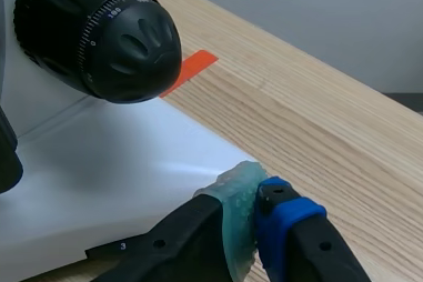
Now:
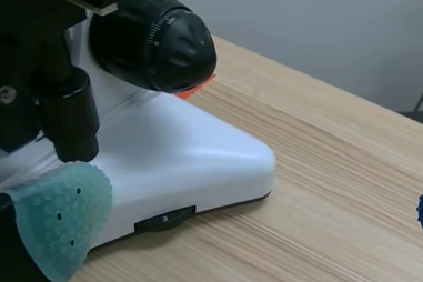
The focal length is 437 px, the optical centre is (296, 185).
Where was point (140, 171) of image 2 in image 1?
[89, 192]
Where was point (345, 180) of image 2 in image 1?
[352, 202]
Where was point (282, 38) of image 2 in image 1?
[318, 5]
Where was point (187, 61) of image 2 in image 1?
[133, 68]
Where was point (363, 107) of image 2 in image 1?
[386, 108]
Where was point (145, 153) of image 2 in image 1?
[99, 169]
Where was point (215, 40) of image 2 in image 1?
[224, 15]
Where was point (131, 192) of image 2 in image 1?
[76, 218]
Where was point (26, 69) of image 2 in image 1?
out of view
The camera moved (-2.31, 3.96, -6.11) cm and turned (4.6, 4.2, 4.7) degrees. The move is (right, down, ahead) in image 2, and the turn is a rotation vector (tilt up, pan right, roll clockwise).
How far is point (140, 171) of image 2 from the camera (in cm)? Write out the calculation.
In image 1: (89, 192)
Lens distortion: small
Corrected for the turn = (89, 192) rotated by (-4.6, -4.2, -4.7) degrees = (50, 247)
Parallax in x = 50 - 140 = -90 px
Pixels from centre = 50 - 296 = -246 px
Depth = (focal length * move right - pixels from centre * move ahead) / parallax = (437 * (-2.31) - (-246) * (-6.11)) / (-90) = (-1009.47 - 1503.06) / (-90) = -2512.53 / (-90) = 27.9 cm
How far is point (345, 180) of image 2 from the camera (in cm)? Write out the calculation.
In image 1: (352, 202)
Lens distortion: small
Corrected for the turn = (352, 202) rotated by (-4.6, -4.2, -4.7) degrees = (323, 234)
Parallax in y = 234 - 180 = 54 px
Pixels from centre = 234 - 185 = 49 px
Depth = (focal length * move down - pixels from centre * move ahead) / parallax = (437 * 3.96 - 49 * (-6.11)) / 54 = (1730.52 - (-299.39)) / 54 = 2029.91 / 54 = 37.6 cm
